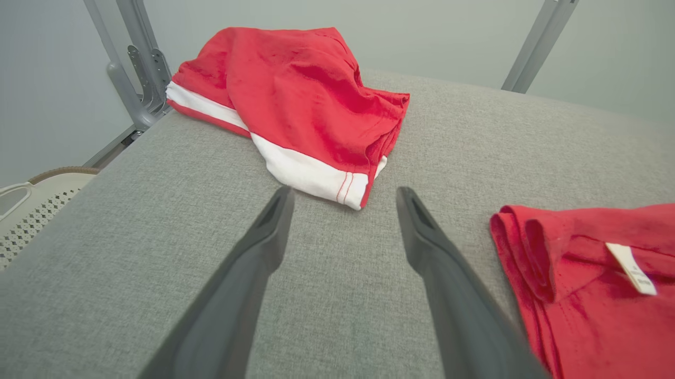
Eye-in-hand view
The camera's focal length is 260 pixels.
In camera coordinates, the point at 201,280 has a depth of 16.0 centimetres.
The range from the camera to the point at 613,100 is 65.2 centimetres.
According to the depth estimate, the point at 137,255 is 16.9 centimetres from the camera.
